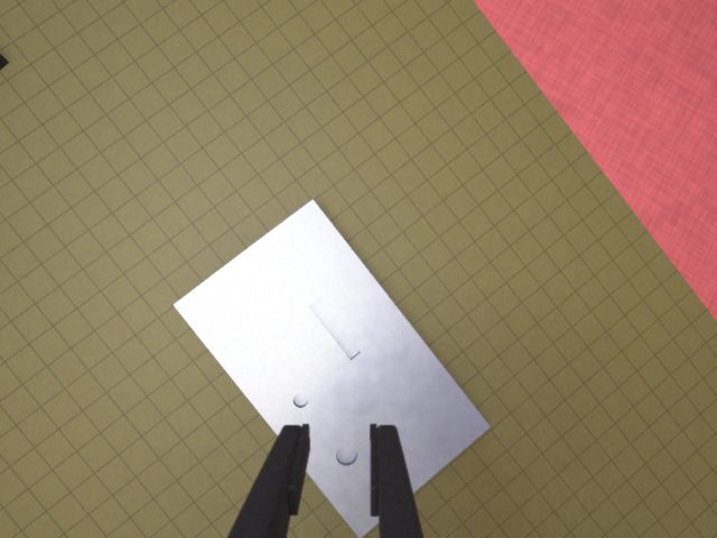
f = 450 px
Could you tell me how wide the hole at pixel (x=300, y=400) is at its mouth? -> 0.8 centimetres
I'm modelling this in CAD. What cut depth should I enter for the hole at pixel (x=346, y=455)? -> 0.4 centimetres
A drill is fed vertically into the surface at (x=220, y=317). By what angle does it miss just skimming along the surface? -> 90°
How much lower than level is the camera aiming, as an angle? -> 85°
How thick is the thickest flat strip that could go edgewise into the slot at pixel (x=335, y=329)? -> 0.6 centimetres
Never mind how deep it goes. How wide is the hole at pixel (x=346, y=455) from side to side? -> 1.1 centimetres
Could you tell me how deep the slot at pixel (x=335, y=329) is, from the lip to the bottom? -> 0.4 centimetres
